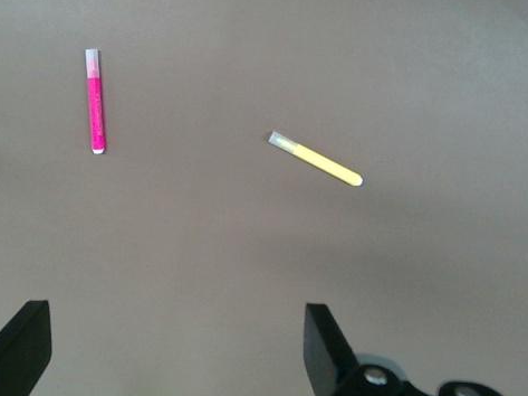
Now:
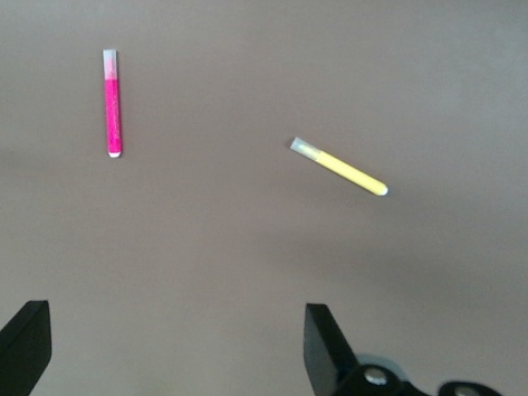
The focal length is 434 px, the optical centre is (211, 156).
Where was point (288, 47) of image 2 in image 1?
[264, 44]
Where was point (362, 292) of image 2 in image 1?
[341, 281]
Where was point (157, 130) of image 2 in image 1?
[140, 126]
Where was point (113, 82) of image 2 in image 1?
[95, 80]
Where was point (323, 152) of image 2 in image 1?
[299, 145]
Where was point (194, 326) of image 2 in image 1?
[179, 318]
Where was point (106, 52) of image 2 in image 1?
[88, 51]
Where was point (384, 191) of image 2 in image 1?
[359, 182]
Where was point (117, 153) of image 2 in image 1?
[101, 150]
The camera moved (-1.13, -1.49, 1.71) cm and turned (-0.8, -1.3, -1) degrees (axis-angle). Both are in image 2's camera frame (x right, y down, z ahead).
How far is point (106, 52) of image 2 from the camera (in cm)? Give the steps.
Same point in image 1: (88, 51)
Lens distortion: small
With the camera's turn undone = (88, 51) rotated by (0.8, 1.3, 1) degrees = (100, 43)
Disparity in y = 43 - 52 = -9 px, too small to triangulate
Depth by eye ≈ 52.1 cm
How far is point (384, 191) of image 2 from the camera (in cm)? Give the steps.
Same point in image 1: (359, 182)
Lens distortion: small
With the camera's turn undone = (359, 182) rotated by (0.8, 1.3, 1) degrees = (370, 179)
Disparity in x = 370 - 384 = -14 px
Pixels from centre = 370 - 211 = 159 px
Depth = (focal length · move right - pixels from centre · move ahead) / disparity = (434 · (-1.13) - 159 · 1.71) / (-14) = (-490.42 - 271.89) / (-14) = -762.31 / (-14) = 54.5 cm
